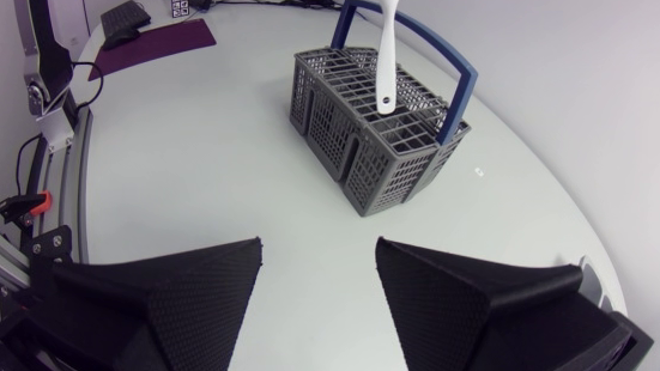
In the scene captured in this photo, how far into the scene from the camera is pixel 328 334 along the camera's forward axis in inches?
9.83

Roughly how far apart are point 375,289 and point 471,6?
0.72 metres

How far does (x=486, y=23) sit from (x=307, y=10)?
0.62 metres

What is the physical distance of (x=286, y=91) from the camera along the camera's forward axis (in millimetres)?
485

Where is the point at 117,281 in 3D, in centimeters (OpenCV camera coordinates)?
(-4.7, 2.2, 4.4)

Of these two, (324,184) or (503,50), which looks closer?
(324,184)

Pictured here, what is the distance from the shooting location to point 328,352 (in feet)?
0.78

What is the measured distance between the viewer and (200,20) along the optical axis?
0.66 metres

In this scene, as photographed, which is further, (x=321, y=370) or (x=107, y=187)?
(x=107, y=187)

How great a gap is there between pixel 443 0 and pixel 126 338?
2.857 ft

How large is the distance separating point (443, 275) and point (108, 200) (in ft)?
1.29

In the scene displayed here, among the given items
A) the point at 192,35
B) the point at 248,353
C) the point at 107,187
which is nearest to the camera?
the point at 248,353

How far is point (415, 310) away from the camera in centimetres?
7.9

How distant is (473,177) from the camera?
0.44m

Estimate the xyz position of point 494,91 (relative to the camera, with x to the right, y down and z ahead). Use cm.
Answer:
(44.2, -24.6, 60.2)

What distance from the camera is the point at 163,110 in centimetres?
39.9

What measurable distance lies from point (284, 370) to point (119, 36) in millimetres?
866

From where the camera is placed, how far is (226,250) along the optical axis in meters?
0.09

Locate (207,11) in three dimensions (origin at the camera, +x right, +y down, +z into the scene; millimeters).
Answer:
(-423, -603, 735)

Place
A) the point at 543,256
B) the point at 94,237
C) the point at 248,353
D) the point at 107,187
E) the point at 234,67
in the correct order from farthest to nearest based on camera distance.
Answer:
1. the point at 234,67
2. the point at 543,256
3. the point at 107,187
4. the point at 94,237
5. the point at 248,353

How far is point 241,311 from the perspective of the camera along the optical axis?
3.76 inches

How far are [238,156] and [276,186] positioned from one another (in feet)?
0.25

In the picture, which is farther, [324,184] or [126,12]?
[126,12]
